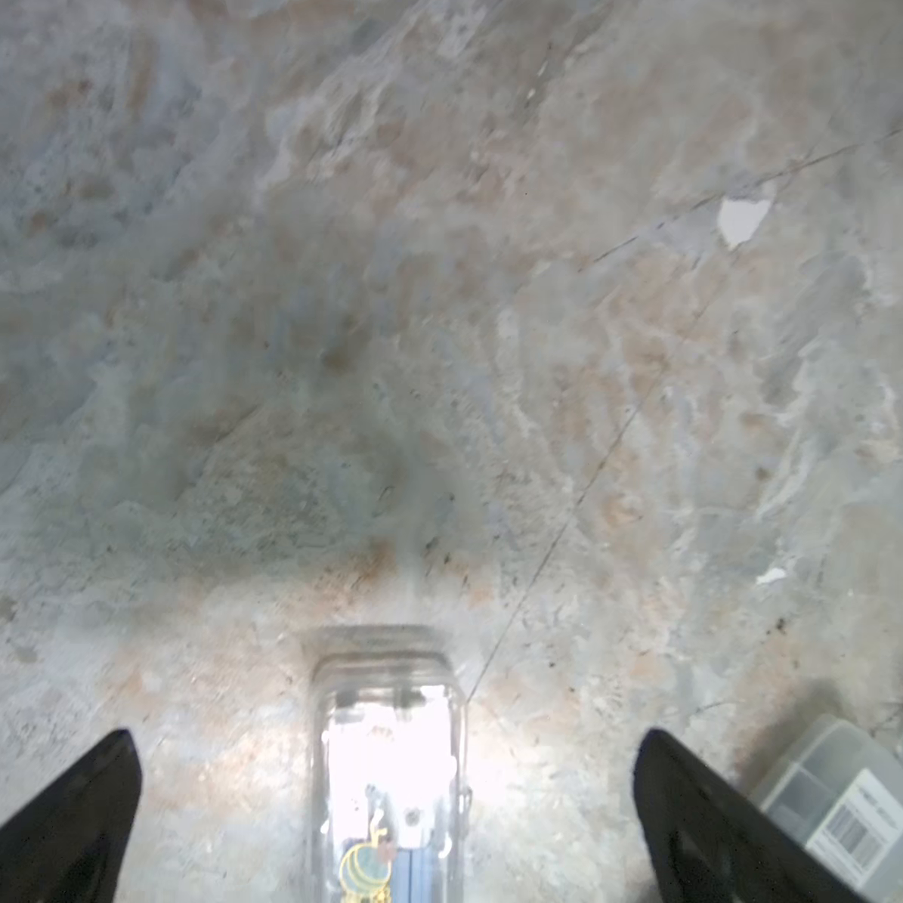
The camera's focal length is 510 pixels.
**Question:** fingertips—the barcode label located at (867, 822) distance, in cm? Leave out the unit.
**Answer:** 17.0

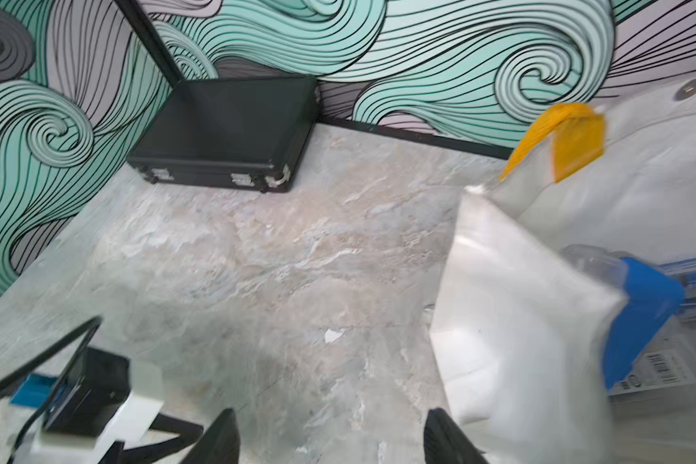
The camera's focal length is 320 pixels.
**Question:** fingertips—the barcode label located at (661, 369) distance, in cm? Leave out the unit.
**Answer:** 30.6

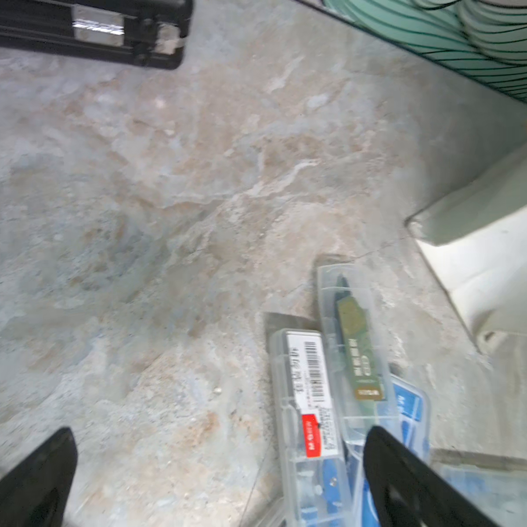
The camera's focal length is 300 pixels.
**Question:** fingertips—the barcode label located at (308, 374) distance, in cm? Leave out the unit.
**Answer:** 13.7

